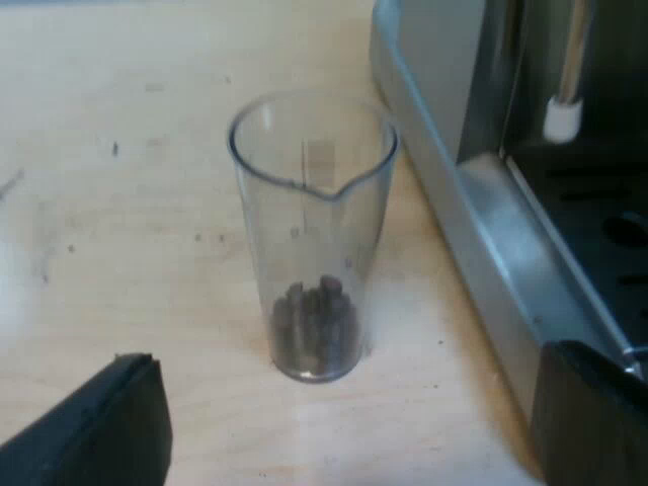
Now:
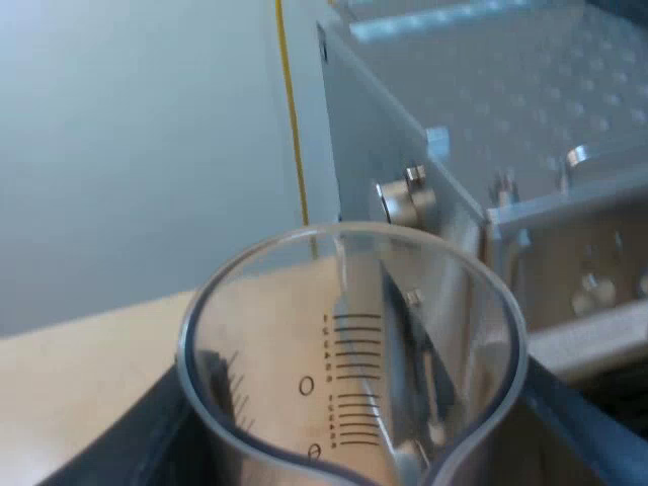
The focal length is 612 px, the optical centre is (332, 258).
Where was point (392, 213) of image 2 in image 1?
out of view
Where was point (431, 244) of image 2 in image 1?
moved
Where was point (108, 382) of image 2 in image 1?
[33, 70]
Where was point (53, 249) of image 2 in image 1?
out of view
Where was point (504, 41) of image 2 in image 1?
out of view
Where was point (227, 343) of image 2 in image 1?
moved
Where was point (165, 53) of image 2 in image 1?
out of view
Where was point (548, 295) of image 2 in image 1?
out of view
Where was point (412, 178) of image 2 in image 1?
out of view
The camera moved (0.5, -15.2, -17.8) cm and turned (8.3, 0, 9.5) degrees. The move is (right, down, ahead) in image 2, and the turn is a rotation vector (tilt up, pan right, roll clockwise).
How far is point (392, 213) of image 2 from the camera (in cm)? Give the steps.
In image 1: out of view, so can't triangulate
Estimated depth: about 28.9 cm
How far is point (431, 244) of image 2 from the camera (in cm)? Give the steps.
In image 1: it moved, so can't triangulate
Estimated depth: about 10.7 cm
